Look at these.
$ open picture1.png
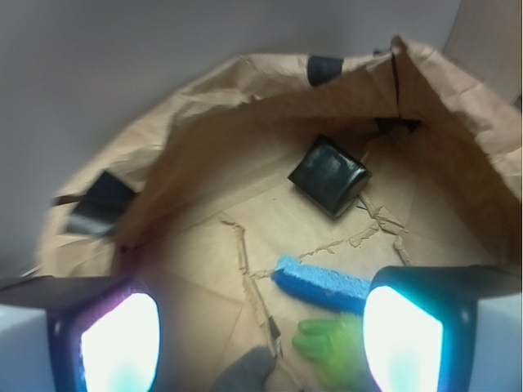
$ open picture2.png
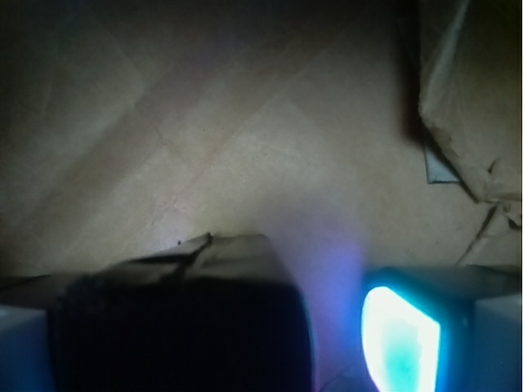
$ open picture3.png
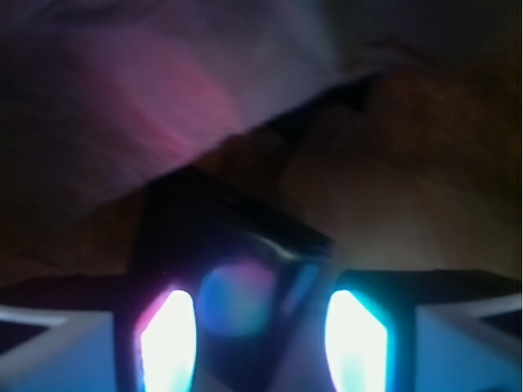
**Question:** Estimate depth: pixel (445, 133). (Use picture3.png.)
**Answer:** 97 mm

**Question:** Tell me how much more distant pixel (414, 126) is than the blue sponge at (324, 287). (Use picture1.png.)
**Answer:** 32 mm

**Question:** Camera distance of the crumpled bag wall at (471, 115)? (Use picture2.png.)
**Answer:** 65 mm

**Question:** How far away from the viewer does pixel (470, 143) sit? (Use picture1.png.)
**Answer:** 117 mm

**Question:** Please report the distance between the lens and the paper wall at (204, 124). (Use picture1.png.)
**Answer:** 167 mm

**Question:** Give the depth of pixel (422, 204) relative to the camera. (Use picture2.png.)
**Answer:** 64 mm

